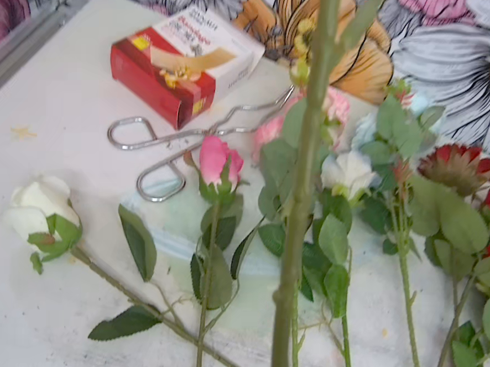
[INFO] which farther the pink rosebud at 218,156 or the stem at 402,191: the stem
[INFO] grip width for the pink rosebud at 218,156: 0.043m
